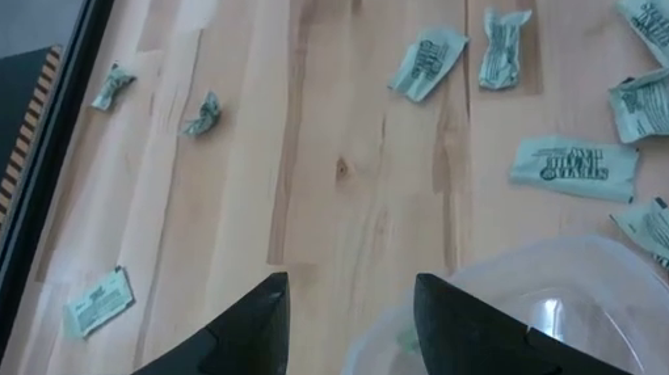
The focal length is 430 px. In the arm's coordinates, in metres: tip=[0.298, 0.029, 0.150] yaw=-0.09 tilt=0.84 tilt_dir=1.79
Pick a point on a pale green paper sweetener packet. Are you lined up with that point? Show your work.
Pale green paper sweetener packet: pixel (647, 222)
Going straight down, the gripper lands at: (418, 360)
Gap right in the picture ~ 0.123 m
Gap up in the picture ~ 0.061 m
Picture right, in the arm's axes = (cos(yaw), sin(yaw)) = (cos(-0.09), sin(-0.09)) = (0.996, -0.090)
Picture up, in the arm's axes = (-sin(yaw), cos(yaw)) = (0.090, 0.996)
Move = gap right * picture right + gap up * picture up = 0.123 * (0.996, -0.090) + 0.061 * (0.090, 0.996) = (0.128, 0.050) m
Target = tip + move = (0.298, 0.029) + (0.128, 0.050) = (0.426, 0.079) m
Length of the move = sqrt(0.128**2 + 0.050**2) = 0.137 m
Lined up (within 0.02 m)? 0.137 >= 0.02, so no
